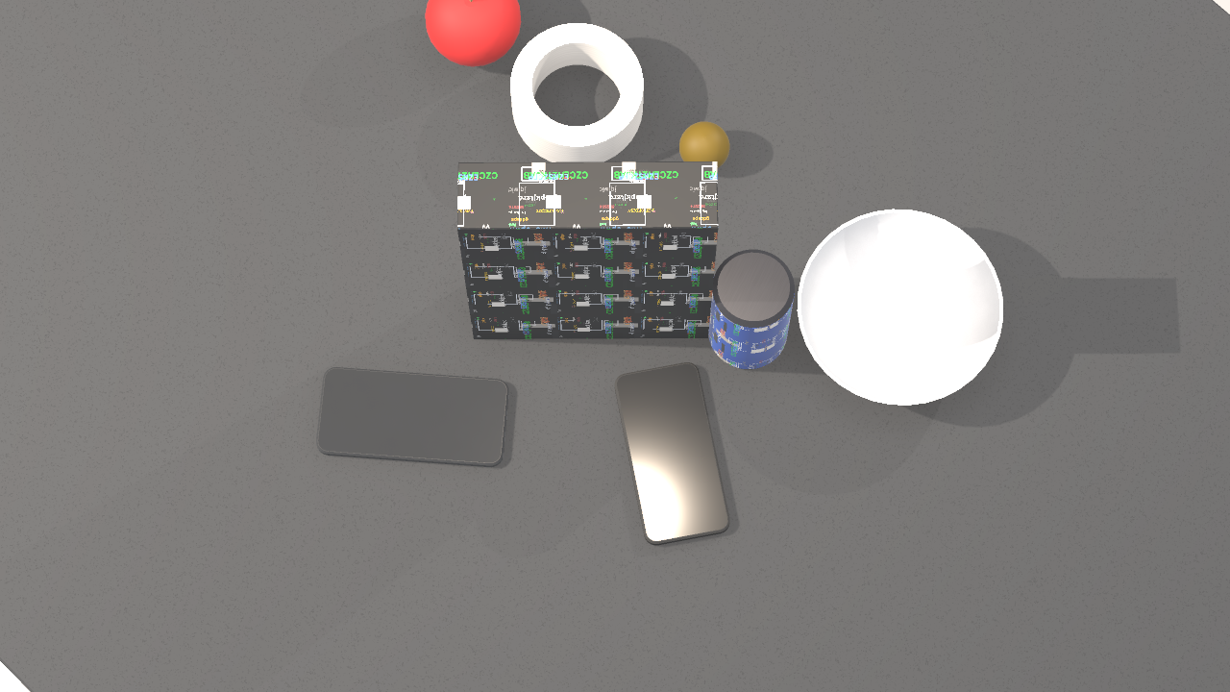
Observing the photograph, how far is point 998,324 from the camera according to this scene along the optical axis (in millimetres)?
2523

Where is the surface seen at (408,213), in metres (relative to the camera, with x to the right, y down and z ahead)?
(-0.174, -0.112, 2.605)

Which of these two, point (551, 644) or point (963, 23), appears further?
point (963, 23)

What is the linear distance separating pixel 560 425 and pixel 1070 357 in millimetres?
428

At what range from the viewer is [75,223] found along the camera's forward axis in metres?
2.602

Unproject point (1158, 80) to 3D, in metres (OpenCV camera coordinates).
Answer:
(0.466, -0.228, 2.641)

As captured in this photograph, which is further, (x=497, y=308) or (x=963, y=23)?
(x=963, y=23)

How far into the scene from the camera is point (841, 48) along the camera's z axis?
265.0cm

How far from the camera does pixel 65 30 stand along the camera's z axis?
8.712ft

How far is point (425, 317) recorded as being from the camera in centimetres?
257.7

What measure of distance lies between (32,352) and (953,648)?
0.801 metres

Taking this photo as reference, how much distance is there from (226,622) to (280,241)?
0.329 metres

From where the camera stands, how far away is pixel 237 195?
2.610 metres

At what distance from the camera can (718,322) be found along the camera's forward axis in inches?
97.80

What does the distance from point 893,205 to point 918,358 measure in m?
0.138

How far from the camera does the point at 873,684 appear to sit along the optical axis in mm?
2483
